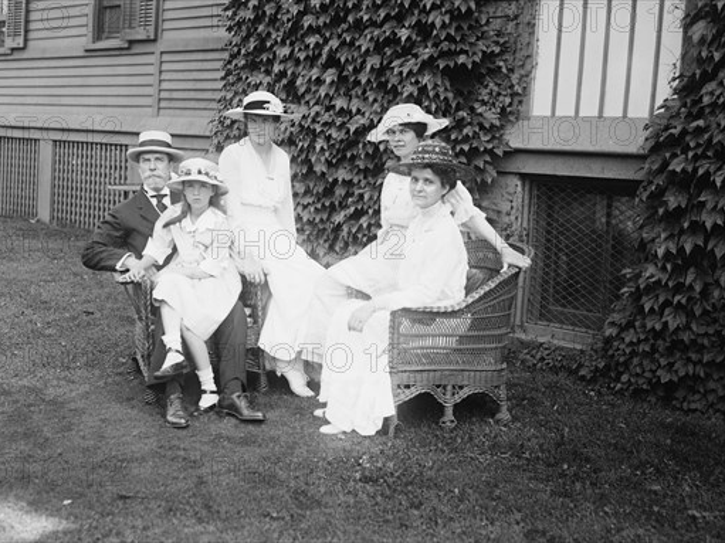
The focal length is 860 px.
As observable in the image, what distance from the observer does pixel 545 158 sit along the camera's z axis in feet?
22.0

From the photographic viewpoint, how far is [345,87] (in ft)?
24.7

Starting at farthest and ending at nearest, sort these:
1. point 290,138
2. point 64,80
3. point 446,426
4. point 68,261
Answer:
point 64,80, point 68,261, point 290,138, point 446,426

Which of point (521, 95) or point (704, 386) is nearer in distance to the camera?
point (704, 386)

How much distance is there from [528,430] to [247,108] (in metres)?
2.81

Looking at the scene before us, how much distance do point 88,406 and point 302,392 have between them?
1371mm

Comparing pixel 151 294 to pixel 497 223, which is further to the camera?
pixel 497 223

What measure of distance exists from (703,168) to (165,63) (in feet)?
25.0

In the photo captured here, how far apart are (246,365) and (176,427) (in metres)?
0.84

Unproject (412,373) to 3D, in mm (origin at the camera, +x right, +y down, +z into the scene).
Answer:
(289, 595, 4989)

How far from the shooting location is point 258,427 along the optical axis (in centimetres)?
503

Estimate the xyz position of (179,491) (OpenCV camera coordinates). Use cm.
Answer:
(-85, 103, 398)

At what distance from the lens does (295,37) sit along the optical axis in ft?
26.2

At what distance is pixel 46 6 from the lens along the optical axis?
13.1 metres

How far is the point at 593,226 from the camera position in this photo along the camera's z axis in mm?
6761

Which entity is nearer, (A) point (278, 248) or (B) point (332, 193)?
(A) point (278, 248)

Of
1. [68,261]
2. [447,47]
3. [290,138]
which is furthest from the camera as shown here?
[68,261]

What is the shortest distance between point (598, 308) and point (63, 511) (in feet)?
14.7

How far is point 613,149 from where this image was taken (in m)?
6.24

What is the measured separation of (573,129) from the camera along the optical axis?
6465 millimetres

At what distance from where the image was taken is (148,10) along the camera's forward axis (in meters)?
11.2

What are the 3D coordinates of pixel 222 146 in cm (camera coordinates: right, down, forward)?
(-147, -131, 892)

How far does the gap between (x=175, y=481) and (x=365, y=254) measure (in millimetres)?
2146
